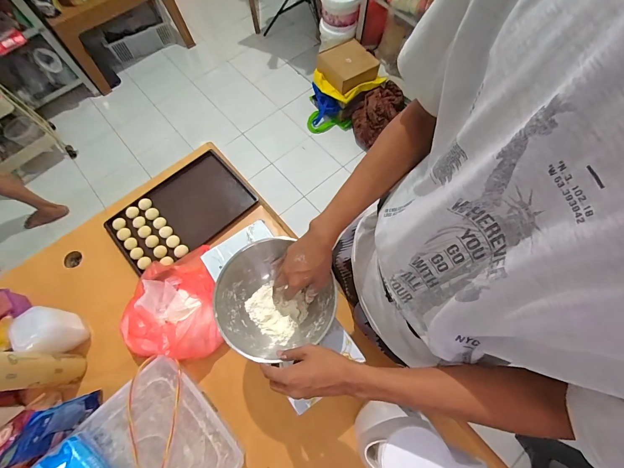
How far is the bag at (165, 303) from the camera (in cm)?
69.3
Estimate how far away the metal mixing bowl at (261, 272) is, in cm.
56.8
